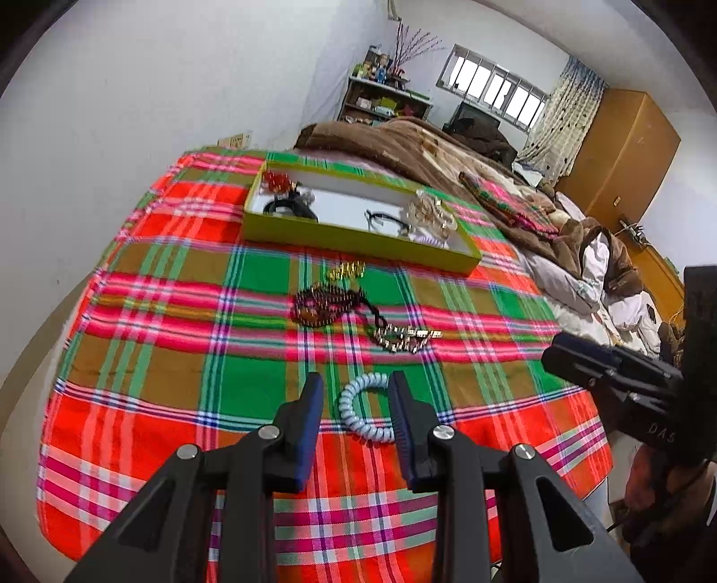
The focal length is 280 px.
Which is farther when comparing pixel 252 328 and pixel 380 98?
pixel 380 98

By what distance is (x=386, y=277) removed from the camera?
0.278m

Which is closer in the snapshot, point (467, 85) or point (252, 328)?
point (252, 328)

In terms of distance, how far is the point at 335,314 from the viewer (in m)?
0.225

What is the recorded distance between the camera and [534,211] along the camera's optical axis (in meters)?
0.875

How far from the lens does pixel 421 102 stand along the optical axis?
1760mm

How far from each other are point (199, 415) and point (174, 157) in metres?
1.038

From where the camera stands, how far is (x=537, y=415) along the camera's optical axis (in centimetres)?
21.5

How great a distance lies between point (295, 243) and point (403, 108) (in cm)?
243.0

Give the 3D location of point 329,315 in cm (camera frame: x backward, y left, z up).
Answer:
(-22.2, 2.0, -0.5)

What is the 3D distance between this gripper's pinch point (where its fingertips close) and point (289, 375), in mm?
66

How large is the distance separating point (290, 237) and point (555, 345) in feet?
0.788

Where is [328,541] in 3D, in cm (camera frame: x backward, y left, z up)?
(-11.3, 1.4, -13.0)

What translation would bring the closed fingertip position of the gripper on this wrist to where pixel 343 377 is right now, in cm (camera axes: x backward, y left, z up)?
(-6.0, 0.7, -1.4)

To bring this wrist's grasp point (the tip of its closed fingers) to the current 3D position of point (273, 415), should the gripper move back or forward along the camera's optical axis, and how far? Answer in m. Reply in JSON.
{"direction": "forward", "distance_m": 0.027}

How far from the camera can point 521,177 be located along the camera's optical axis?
198.7 centimetres

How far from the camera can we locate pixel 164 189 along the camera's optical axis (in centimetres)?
27.1

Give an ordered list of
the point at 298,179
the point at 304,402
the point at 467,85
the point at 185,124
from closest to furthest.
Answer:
the point at 304,402 < the point at 298,179 < the point at 185,124 < the point at 467,85

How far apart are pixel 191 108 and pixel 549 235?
55.27 inches

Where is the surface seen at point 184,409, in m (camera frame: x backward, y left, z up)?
(-0.138, 0.104, -0.062)

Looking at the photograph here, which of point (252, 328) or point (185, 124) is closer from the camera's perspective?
point (252, 328)

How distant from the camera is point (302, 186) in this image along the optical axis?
0.355 m

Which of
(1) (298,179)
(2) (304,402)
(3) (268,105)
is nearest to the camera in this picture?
(2) (304,402)

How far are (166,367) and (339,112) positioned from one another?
98.27 inches

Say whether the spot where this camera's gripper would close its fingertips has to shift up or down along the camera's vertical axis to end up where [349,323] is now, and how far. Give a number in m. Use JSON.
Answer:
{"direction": "up", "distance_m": 0.023}

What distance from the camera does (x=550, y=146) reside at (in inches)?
70.51

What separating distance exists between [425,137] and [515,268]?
921 mm
